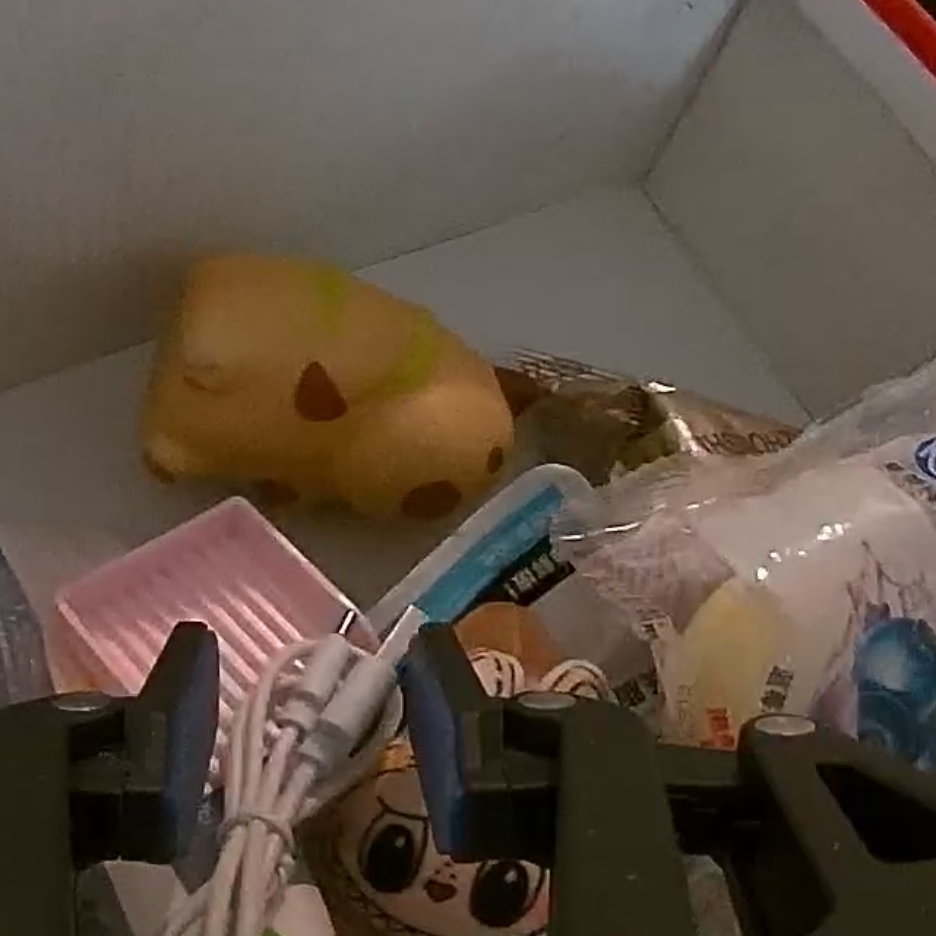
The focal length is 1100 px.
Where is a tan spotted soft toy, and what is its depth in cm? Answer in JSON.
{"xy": [296, 380], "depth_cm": 20.1}
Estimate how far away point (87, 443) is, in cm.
23.2
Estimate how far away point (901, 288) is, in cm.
24.0
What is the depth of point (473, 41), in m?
0.221
